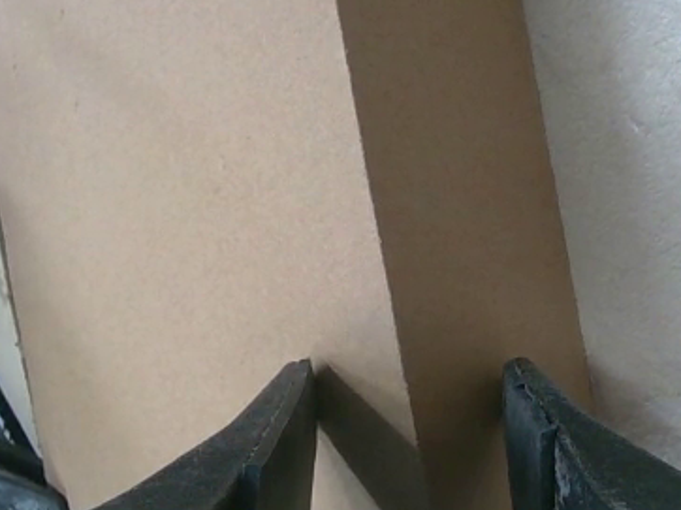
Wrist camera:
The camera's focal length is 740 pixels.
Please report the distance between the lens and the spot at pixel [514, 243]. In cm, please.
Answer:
15.5 centimeters
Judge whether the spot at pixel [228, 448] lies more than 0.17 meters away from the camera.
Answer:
no
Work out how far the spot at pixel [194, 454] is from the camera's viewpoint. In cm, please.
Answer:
9.8 centimeters
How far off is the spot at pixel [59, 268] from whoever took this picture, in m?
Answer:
0.234 meters
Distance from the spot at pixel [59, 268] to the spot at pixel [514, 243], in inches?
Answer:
5.7 inches
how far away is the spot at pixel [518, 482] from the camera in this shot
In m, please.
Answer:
0.117 meters
